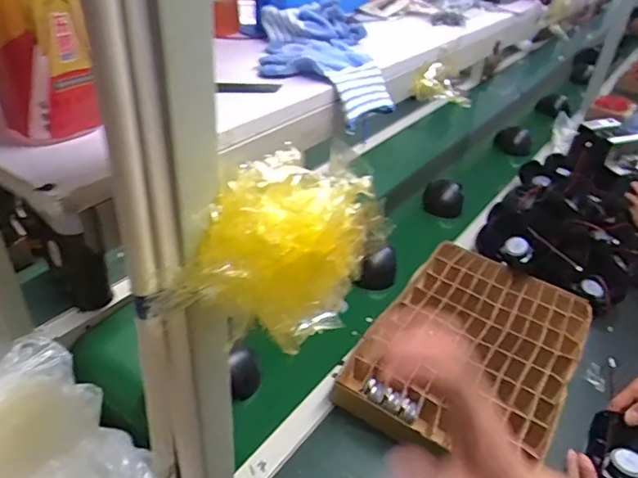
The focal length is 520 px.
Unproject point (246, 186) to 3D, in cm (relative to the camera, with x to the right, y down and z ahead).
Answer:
(-5.5, -4.0, 39.4)

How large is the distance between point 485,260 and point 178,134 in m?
0.820

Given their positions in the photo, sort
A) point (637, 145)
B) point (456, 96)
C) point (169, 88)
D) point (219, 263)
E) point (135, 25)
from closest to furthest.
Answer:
point (135, 25)
point (169, 88)
point (219, 263)
point (456, 96)
point (637, 145)

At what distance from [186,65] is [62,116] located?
12.4cm

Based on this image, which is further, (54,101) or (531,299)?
(531,299)

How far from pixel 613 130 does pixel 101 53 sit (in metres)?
1.427

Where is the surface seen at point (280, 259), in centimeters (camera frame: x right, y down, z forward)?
(-2.6, 1.3, 34.3)

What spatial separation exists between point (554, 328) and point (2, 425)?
0.870 metres

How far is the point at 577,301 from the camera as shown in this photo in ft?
3.213

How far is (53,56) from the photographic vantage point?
36.1cm

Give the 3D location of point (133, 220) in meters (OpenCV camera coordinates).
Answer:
(-0.126, -0.013, 0.355)

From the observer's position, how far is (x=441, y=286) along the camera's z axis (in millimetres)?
996

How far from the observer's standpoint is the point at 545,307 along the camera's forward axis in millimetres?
967

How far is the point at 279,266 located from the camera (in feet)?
1.133

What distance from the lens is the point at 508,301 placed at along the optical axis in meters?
0.970

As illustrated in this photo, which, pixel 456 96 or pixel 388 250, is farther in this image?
pixel 388 250

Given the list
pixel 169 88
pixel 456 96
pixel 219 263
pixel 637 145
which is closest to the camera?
pixel 169 88

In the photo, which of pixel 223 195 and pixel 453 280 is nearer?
pixel 223 195

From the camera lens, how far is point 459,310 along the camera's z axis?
0.948m

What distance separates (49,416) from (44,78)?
48.9 centimetres

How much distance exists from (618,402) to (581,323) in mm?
231

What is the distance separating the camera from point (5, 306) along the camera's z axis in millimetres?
785

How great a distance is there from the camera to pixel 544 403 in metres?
0.811
